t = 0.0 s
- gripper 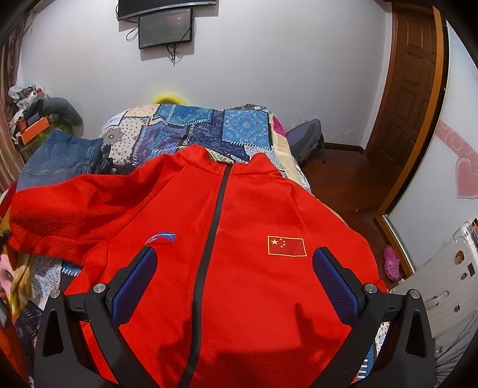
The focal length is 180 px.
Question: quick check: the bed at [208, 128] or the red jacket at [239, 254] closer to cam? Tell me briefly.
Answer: Pretty sure it's the red jacket.

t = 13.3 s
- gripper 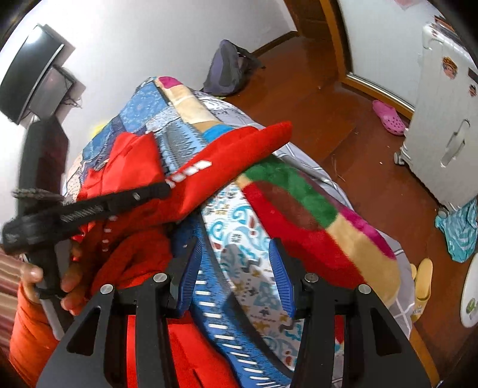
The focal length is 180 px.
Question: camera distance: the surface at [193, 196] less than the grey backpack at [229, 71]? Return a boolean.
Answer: True

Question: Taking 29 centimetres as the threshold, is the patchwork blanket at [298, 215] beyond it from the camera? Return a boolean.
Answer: False

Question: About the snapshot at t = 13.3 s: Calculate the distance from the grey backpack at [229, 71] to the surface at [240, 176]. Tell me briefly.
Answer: About 126.4 centimetres apart.

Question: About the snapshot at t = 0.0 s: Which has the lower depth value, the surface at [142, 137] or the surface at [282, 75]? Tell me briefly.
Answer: The closer one is the surface at [142, 137].

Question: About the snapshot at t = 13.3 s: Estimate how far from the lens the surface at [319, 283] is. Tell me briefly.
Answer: Maybe 6.9 centimetres.

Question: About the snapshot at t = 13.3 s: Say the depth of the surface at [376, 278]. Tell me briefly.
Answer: Estimated at 10.1 centimetres.

